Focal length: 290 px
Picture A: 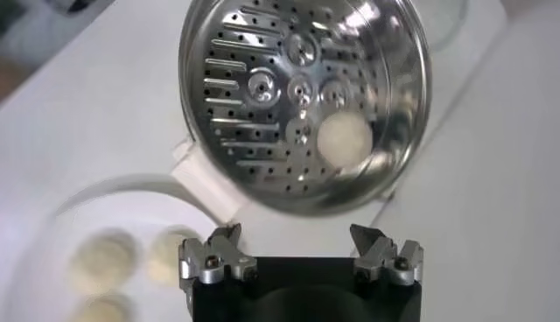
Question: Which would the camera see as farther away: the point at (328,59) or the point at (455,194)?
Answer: The point at (455,194) is the more distant one.

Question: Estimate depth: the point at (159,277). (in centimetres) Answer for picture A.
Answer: It's roughly 45.9 cm from the lens.

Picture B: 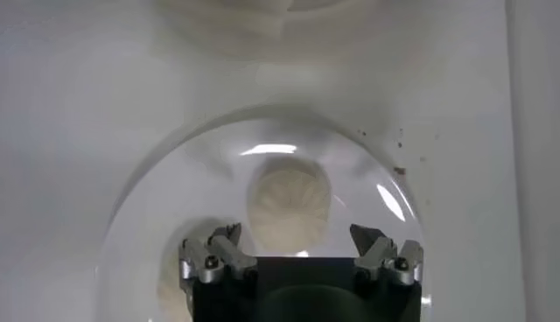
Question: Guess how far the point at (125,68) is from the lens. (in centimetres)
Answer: Roughly 29.4 cm from the viewpoint.

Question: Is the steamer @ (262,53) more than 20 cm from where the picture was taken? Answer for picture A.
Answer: Yes.

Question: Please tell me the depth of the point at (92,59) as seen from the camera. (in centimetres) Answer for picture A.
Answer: 43.0 cm or so.

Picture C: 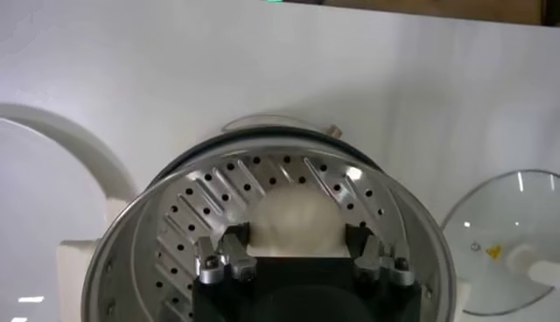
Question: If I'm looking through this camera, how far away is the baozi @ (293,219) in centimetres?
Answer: Roughly 22.6 cm.

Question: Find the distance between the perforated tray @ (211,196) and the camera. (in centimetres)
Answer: Roughly 27.3 cm.

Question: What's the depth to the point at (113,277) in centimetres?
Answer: That's 25.2 cm.

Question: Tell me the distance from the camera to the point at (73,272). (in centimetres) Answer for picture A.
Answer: Approximately 41.8 cm.

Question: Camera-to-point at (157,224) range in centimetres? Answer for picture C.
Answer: It's 27.5 cm away.

